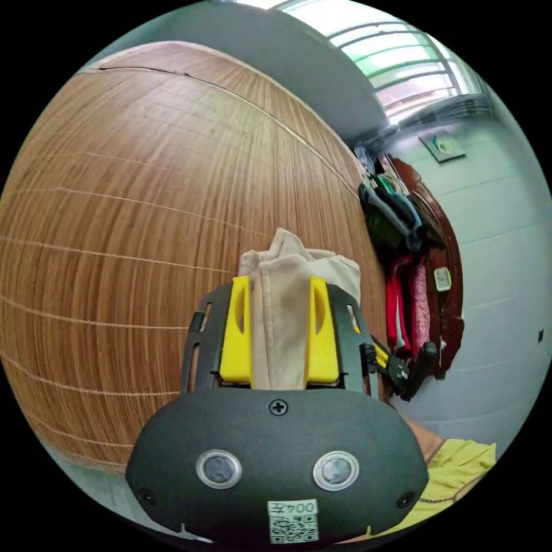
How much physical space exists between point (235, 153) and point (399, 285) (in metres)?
1.208

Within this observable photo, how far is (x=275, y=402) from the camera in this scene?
0.047 metres

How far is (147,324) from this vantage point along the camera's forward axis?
143 millimetres

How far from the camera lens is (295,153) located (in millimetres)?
458

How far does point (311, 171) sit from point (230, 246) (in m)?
0.481

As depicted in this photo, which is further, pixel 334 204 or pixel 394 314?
pixel 394 314

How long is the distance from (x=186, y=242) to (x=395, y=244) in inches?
44.59

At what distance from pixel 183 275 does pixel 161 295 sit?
0.124 ft

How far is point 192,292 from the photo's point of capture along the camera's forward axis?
18.6 centimetres

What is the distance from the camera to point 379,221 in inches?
31.46

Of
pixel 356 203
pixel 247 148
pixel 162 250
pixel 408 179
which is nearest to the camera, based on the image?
pixel 162 250

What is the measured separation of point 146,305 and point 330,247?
464 mm

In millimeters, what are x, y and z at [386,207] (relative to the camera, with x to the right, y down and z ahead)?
(619, -421, 743)

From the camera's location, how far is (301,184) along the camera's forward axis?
0.428m

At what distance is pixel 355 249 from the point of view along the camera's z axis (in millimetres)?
623

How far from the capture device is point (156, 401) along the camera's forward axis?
12.3 centimetres

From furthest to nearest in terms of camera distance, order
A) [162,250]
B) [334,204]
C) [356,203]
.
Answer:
[356,203] → [334,204] → [162,250]

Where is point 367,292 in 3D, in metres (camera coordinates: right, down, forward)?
(0.389, 0.047, 0.643)

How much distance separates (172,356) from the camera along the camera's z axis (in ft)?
0.502

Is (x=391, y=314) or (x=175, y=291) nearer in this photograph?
(x=175, y=291)

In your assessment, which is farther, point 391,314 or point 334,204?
point 391,314

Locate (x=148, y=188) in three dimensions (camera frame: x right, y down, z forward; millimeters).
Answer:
(-180, -129, 159)

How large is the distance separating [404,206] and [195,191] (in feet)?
3.651
